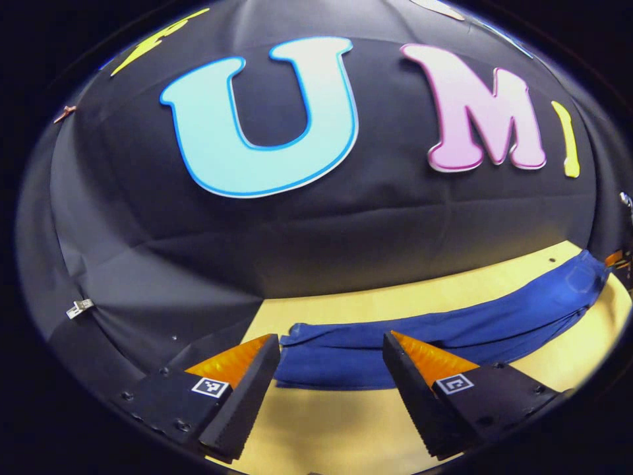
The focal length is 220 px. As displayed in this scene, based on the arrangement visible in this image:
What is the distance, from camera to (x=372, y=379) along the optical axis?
0.28 m

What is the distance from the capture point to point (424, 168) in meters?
0.30

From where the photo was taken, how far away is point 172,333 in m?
0.44

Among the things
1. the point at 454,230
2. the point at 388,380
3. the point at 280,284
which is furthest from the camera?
the point at 280,284

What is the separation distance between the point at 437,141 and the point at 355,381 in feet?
1.60

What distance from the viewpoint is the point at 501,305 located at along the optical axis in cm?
29.2

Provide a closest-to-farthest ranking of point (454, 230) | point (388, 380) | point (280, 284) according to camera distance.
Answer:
point (388, 380)
point (454, 230)
point (280, 284)

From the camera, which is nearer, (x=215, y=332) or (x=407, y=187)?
(x=407, y=187)

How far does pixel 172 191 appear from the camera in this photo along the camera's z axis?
33.8 centimetres

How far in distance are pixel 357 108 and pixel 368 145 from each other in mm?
71

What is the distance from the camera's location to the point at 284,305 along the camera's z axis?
0.56 meters

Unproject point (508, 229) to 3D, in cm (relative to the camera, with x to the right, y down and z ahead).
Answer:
(46.5, -2.7, 35.6)

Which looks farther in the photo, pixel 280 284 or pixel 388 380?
pixel 280 284

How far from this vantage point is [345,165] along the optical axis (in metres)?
0.31

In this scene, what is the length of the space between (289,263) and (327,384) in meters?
0.30

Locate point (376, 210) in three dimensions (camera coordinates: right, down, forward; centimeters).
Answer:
(10.4, -5.4, 35.3)

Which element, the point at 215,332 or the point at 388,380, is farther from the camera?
the point at 215,332

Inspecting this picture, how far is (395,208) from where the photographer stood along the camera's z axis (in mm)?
348

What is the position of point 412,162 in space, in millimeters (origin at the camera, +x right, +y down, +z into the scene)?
(153, -139, 296)

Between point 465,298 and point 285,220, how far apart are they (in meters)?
0.47

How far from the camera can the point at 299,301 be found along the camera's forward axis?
1.850ft

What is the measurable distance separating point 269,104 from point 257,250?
316mm

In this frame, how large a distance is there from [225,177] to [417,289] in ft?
1.74
